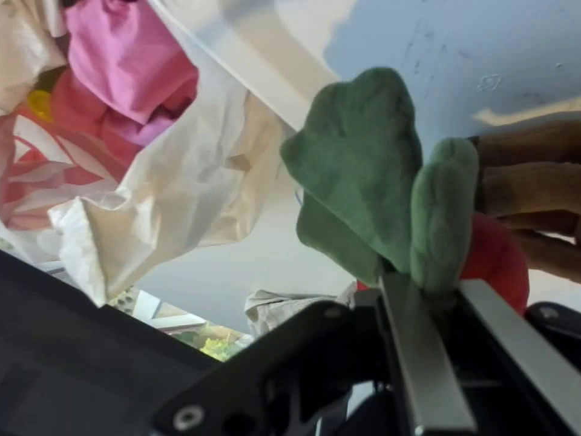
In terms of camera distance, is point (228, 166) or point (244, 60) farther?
point (228, 166)

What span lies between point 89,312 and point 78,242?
1080mm

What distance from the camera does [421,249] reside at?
122 mm

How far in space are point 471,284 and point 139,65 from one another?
27.8cm

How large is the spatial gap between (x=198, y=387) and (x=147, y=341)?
1.340 meters

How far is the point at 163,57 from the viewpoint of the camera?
1.046 feet

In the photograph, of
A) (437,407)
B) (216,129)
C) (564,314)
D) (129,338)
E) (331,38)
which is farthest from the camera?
(129,338)

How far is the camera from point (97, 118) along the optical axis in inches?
17.78

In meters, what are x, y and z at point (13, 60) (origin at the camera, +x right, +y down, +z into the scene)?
(-0.218, -0.125, 0.373)

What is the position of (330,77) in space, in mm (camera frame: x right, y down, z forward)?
(23, -81, 254)

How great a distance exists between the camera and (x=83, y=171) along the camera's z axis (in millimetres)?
450

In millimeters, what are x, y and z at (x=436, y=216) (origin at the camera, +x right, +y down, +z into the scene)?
(39, 0, 116)

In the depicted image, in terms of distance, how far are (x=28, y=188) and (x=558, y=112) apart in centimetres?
41.9

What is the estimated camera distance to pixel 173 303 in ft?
2.659

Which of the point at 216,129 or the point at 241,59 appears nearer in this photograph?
the point at 241,59

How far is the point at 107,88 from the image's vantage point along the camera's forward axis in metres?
0.349

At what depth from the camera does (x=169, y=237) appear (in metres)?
0.294

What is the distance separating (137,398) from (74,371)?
0.179 m

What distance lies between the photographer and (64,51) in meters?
0.386

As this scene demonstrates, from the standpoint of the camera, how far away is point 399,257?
5.37 inches

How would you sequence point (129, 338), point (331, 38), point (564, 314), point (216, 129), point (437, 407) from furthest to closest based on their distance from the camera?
point (129, 338) → point (216, 129) → point (331, 38) → point (564, 314) → point (437, 407)

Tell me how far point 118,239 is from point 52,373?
1.057 metres

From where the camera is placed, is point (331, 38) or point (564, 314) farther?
point (331, 38)
